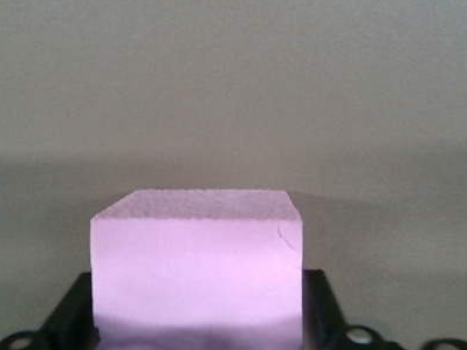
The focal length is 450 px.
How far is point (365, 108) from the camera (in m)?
0.170
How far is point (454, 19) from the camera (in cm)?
16.5
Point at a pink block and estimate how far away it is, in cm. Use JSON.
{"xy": [198, 267], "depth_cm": 12.5}
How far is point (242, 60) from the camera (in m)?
0.168
